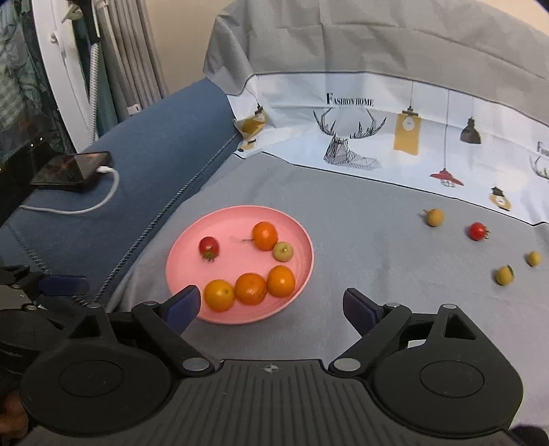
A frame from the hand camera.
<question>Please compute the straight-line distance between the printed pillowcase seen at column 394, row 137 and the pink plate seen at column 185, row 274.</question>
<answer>0.532m.</answer>
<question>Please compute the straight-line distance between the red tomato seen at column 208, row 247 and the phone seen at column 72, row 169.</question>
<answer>0.241m.</answer>
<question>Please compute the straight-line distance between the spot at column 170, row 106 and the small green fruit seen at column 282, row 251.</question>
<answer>0.384m.</answer>
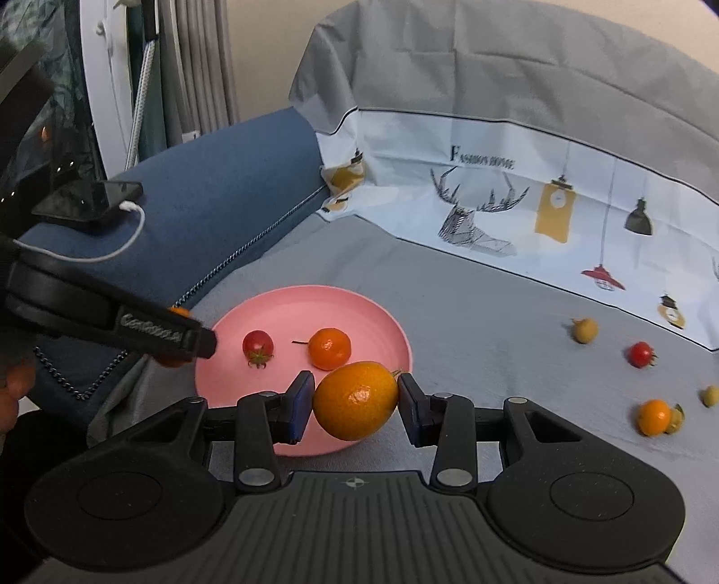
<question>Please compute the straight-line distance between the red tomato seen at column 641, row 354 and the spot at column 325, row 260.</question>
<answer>0.424m.</answer>
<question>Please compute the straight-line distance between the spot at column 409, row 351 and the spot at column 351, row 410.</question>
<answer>0.191m.</answer>
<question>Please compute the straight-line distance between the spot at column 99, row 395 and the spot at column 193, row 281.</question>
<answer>0.170m.</answer>
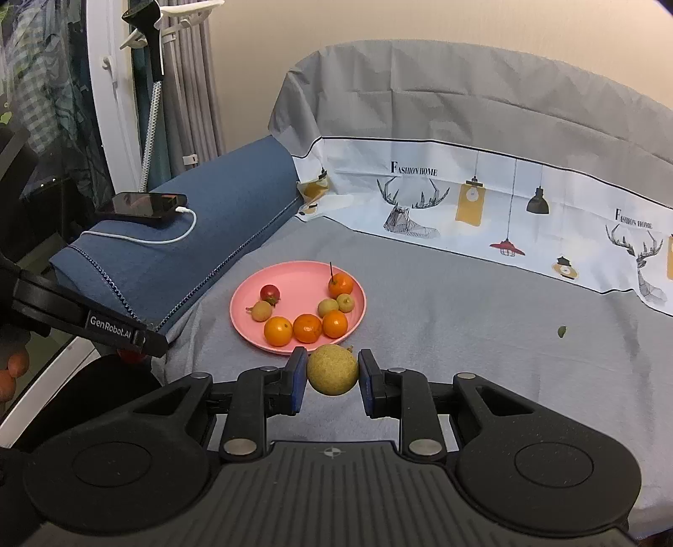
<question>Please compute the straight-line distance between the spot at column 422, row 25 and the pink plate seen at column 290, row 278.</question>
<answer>0.786m.</answer>
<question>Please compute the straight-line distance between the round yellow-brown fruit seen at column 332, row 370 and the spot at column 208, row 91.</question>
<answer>1.192m.</answer>
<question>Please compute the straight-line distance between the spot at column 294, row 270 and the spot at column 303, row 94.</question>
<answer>0.491m.</answer>
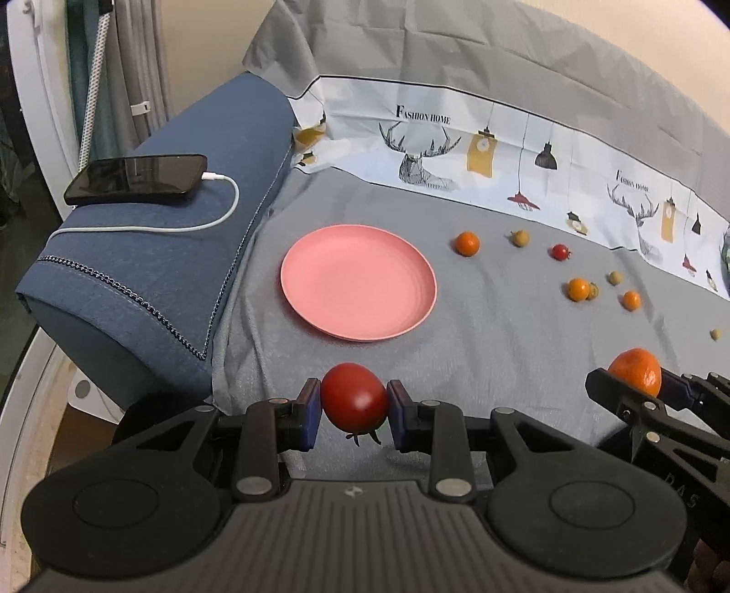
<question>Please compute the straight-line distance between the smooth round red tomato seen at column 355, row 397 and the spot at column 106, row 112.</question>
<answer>0.893m.</answer>
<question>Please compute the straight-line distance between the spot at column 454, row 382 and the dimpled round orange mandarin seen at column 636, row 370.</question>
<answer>0.246m.</answer>
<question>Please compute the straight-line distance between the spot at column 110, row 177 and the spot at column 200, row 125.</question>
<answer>0.180m.</answer>
